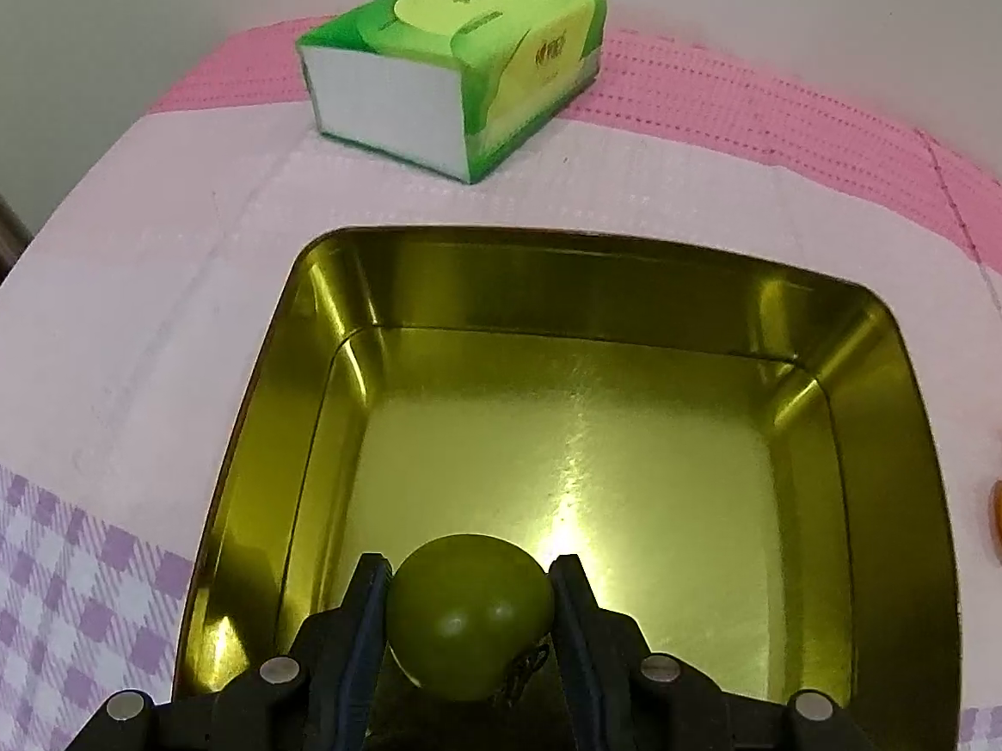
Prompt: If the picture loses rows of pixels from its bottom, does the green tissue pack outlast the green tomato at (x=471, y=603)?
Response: Yes

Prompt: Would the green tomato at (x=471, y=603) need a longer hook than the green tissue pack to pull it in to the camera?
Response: No

